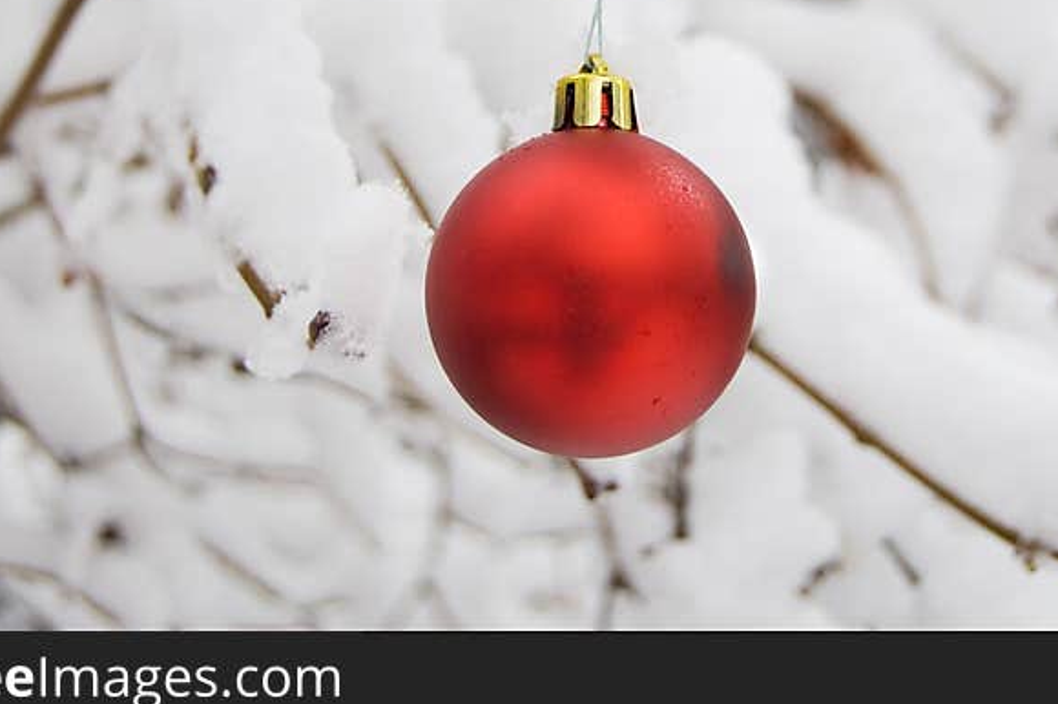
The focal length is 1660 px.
**Question:** Quick check: the red christmas ball ornament wider than 0.032 meters? (Y/N)
**Answer:** Y

**Question:** From the camera, how far is the red christmas ball ornament? Answer in a sentence.
**Answer:** I'd say 0.293 meters.

**Question:** distance from camera to the bare brown twig @ (960, 500)? Tell me briefly.
**Answer:** 0.385 meters, roughly.

